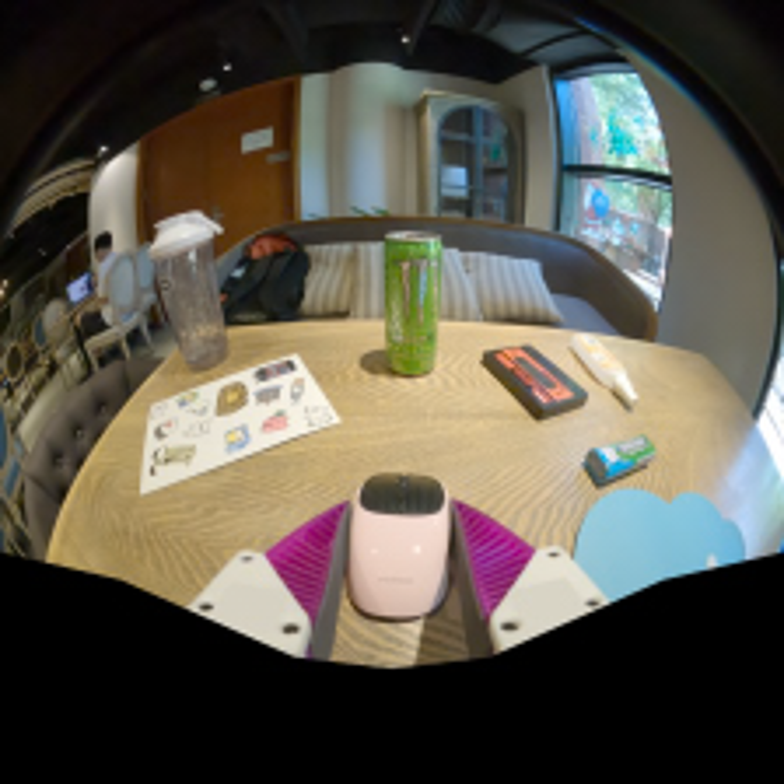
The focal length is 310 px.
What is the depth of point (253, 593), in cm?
7.1
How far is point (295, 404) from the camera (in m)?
0.303
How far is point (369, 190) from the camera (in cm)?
217.6
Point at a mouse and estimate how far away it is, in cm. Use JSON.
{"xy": [397, 575], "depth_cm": 11.7}
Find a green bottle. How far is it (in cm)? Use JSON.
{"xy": [411, 281], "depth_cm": 28.1}
